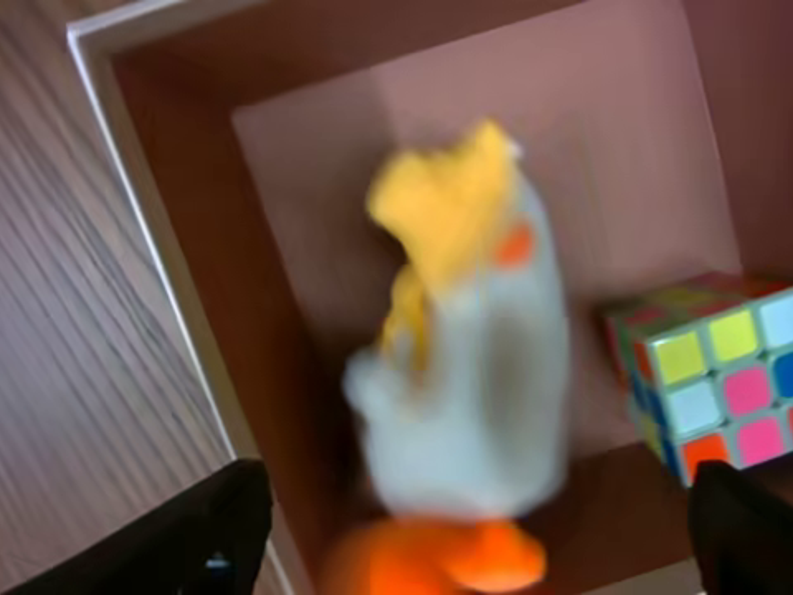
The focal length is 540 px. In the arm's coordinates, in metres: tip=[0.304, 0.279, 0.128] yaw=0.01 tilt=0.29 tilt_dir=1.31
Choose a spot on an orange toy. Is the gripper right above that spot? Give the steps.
Orange toy: at (412, 556)
Going straight down, the gripper lands at: (452, 371)
Gap right in the picture: about -0.014 m
Gap up in the picture: about -0.063 m
Picture right, in the arm's axes = (cos(yaw), sin(yaw)) = (cos(0.01), sin(0.01)) = (1.000, 0.010)
Picture up, in the arm's axes = (-sin(yaw), cos(yaw)) = (-0.010, 1.000)
Move = gap right * picture right + gap up * picture up = -0.014 * (1.000, 0.010) + (-0.063) * (-0.010, 1.000) = (-0.013, -0.063) m
Target = tip + move = (0.304, 0.279) + (-0.013, -0.063) = (0.291, 0.216) m
Length of the move = sqrt((-0.013)^2 + (-0.063)^2) = 0.064 m
Lined up (within 0.02 m)? 0.064 >= 0.02, so no
